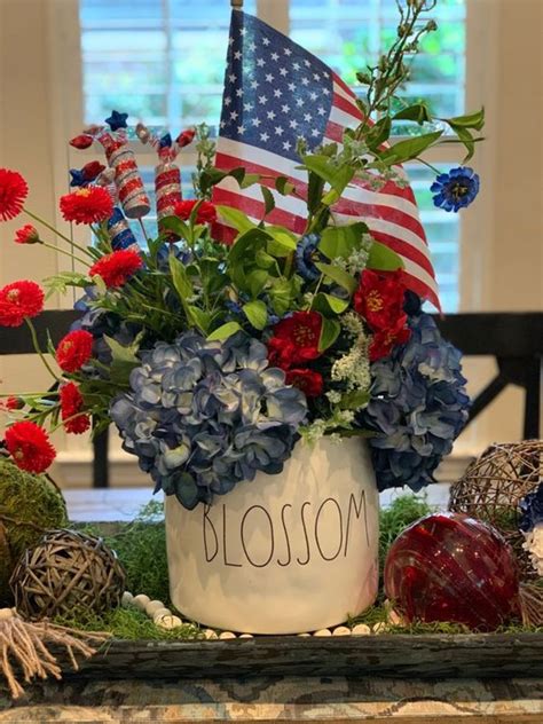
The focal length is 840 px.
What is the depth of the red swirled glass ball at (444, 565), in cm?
77.7
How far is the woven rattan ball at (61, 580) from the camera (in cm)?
79.2
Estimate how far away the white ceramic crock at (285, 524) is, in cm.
78.8
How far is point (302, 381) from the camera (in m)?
0.754
